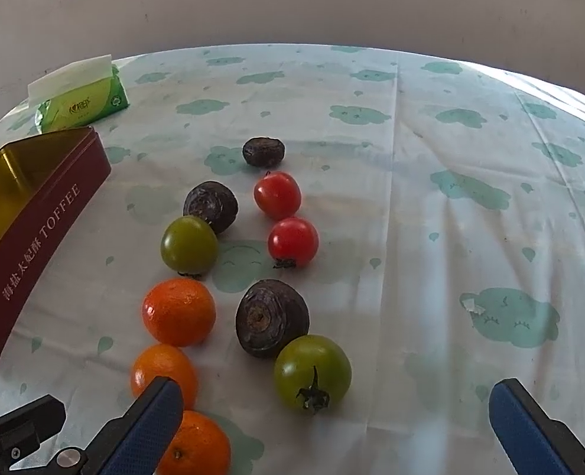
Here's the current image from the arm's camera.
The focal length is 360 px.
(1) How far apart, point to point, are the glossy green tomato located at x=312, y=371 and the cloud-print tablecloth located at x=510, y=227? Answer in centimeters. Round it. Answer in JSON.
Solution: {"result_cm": 20}
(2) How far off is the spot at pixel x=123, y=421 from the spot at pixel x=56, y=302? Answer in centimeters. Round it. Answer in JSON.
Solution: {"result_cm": 20}
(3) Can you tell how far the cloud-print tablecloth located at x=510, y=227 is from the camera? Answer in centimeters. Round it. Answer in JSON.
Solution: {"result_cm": 24}
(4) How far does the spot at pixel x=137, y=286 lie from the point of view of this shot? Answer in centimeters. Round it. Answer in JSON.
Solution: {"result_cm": 23}
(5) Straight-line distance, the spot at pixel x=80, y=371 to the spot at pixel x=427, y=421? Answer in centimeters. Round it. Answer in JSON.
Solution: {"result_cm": 20}
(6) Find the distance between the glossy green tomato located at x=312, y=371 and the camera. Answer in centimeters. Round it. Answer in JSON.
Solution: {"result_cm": 15}
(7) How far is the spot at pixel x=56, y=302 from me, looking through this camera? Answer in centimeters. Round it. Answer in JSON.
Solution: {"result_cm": 23}
